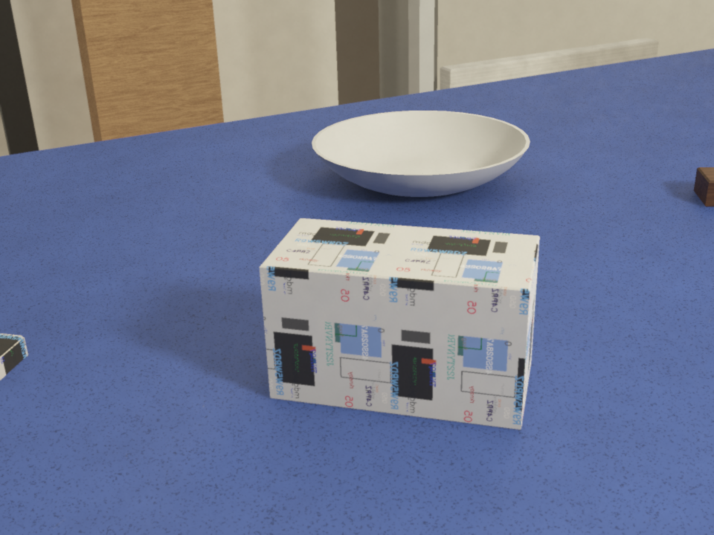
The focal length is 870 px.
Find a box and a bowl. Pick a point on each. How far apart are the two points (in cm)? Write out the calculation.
Box: pixel (401, 319), depth ~ 41.0 cm
Bowl: pixel (420, 151), depth ~ 79.7 cm
Gap in the image plane ~ 13.7 cm
Depth gap = 79.7 - 41.0 = 38.7 cm
Straight-line distance = sqrt(gap in the image plane**2 + depth gap**2) = sqrt(13.7**2 + 38.7**2) = 41.1 cm
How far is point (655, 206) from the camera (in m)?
0.678
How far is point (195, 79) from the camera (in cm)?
257.1
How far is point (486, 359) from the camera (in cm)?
40.8
